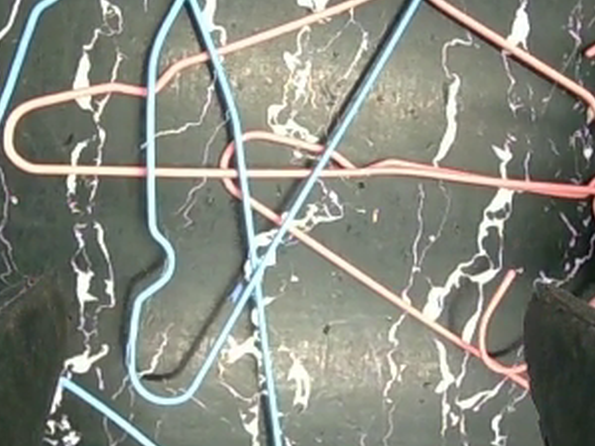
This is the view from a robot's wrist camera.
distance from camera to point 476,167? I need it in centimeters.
44.3 centimeters
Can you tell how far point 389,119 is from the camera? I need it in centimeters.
42.5 centimeters
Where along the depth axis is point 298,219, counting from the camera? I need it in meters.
0.418 meters
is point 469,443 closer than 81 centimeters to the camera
Yes
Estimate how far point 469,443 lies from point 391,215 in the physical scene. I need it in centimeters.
14.7 centimeters
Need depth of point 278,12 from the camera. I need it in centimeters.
40.2 centimeters
